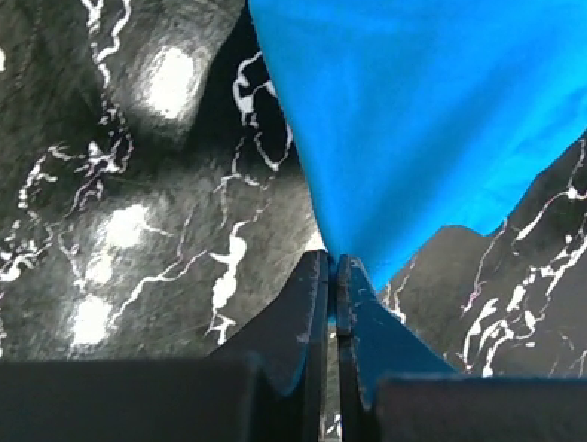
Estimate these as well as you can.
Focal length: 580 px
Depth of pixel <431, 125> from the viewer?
Close to 21.7 centimeters.
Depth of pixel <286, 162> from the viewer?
Close to 21.7 centimeters.
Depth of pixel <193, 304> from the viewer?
Close to 22.2 centimeters.
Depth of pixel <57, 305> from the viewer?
Close to 20.2 centimeters.
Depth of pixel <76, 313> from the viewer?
Close to 20.5 centimeters.
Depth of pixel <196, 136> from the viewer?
Close to 20.1 centimeters.
